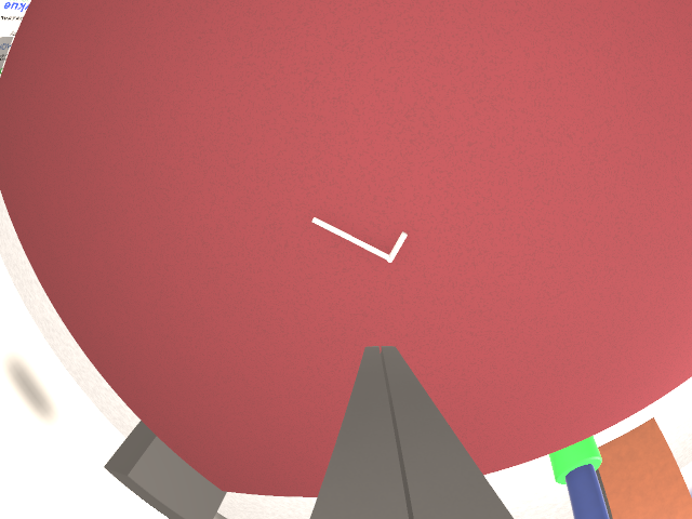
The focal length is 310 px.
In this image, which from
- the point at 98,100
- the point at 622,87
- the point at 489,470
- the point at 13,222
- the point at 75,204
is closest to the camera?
the point at 622,87

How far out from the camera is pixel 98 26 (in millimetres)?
217

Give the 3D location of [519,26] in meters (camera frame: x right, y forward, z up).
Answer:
(0.137, 0.166, 0.183)

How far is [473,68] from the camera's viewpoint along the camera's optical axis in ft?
0.626

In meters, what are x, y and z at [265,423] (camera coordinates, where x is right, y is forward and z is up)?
(-0.122, 0.411, -0.248)

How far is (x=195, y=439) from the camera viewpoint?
1.658 ft

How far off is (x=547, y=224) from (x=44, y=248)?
77.9cm

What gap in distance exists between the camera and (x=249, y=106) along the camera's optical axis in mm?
237

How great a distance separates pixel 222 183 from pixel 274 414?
0.321 m

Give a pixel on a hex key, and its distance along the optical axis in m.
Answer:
(362, 243), 0.263 m

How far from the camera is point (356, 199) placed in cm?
25.2

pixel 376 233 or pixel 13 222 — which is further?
pixel 13 222

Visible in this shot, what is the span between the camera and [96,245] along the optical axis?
348mm

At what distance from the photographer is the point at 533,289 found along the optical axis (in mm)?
250

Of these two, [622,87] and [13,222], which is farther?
[13,222]

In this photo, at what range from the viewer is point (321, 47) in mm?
206

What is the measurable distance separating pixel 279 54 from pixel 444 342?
307mm

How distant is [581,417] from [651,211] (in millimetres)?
289
